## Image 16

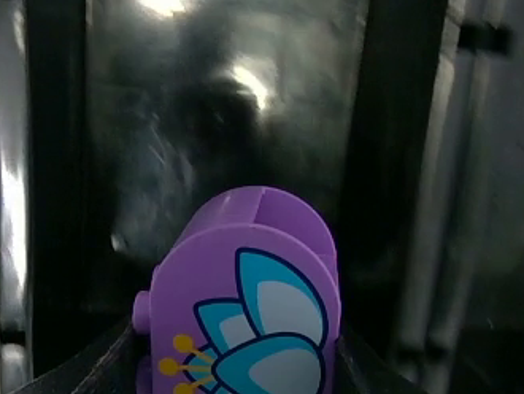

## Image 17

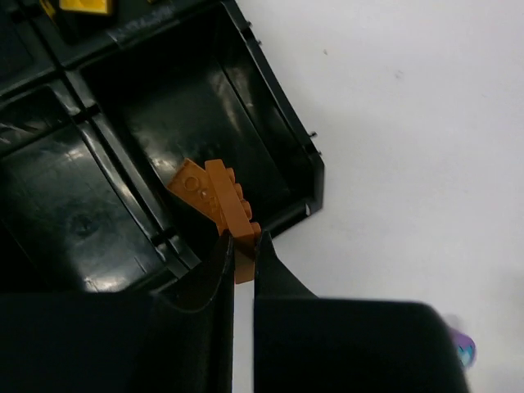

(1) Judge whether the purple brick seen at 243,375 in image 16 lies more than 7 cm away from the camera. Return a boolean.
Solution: True
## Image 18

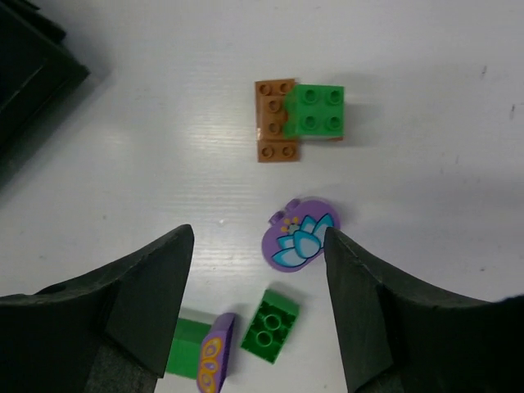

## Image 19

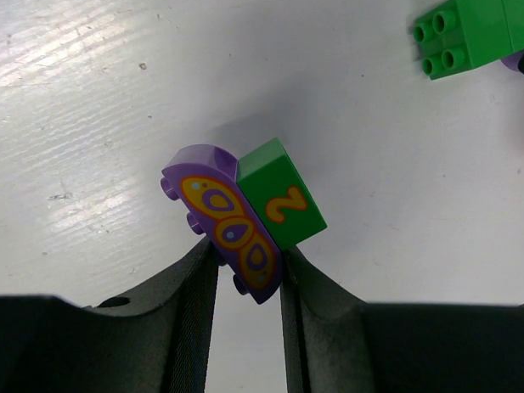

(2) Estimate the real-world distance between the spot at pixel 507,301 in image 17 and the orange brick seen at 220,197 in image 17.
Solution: About 39.1 cm.
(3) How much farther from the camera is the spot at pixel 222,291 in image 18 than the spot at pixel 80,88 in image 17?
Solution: 8.7 cm.
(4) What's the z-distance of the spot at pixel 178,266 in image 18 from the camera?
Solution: About 12.9 cm.
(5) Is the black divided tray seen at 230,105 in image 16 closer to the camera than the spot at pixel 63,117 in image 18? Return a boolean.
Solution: True
